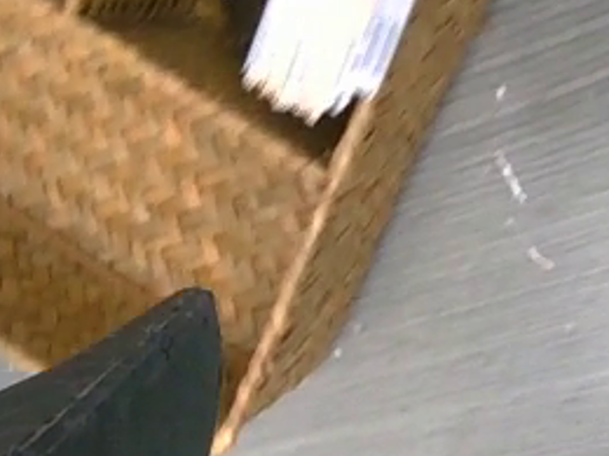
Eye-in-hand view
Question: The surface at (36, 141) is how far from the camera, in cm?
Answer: 36.9

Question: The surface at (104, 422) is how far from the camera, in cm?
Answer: 10.7

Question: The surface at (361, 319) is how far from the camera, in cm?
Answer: 33.0

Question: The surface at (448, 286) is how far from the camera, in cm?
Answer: 31.3

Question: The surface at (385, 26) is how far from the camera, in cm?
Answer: 22.9

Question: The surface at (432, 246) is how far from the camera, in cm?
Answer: 31.3

